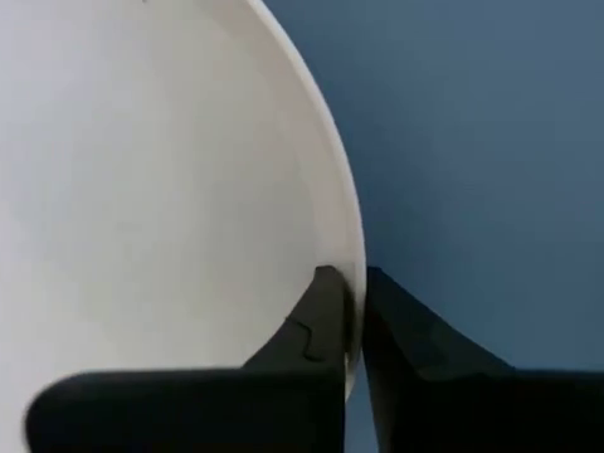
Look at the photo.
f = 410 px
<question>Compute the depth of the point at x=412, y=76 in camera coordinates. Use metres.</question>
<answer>Maybe 0.099 meters.</answer>
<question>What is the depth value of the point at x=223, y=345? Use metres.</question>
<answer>Roughly 0.120 meters.</answer>
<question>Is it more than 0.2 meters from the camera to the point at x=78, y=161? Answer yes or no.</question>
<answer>no</answer>
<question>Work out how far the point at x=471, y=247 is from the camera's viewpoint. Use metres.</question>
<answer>The depth is 0.108 meters.</answer>
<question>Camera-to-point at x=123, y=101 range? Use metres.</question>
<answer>The camera is 0.107 meters from the point at x=123, y=101.</answer>
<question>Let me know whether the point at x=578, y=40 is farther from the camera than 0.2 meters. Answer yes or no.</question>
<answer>no</answer>
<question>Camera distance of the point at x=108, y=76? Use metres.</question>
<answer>0.105 meters or so.</answer>
